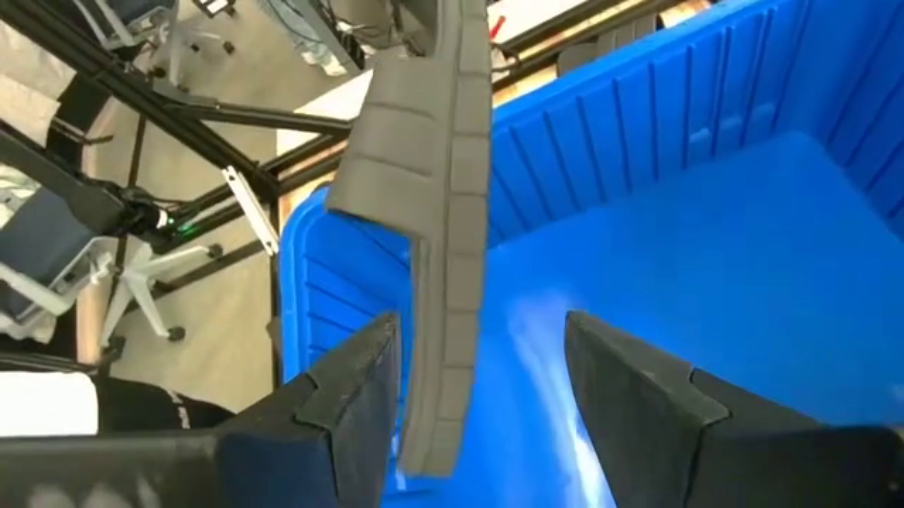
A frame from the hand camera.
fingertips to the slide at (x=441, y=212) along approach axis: 9.1 cm
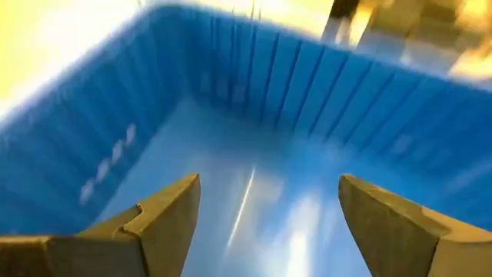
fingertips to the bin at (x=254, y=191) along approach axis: 24.2 cm
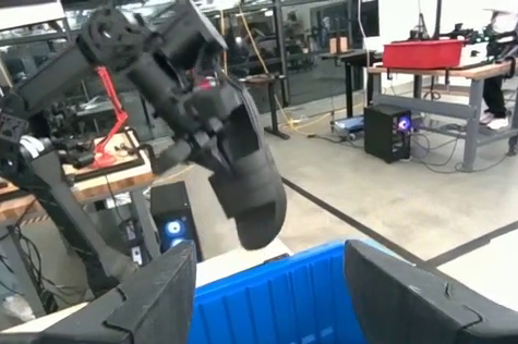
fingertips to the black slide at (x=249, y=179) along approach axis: 41.3 cm
